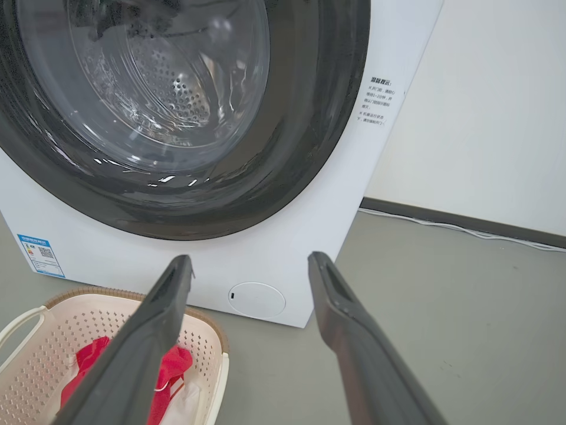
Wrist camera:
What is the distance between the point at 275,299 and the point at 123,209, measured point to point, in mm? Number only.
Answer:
310
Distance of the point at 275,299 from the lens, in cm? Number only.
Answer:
54.0
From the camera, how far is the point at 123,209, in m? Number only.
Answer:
0.397
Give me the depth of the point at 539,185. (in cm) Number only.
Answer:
88.1
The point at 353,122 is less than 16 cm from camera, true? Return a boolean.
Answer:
False
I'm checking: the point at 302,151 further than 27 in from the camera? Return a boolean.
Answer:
False
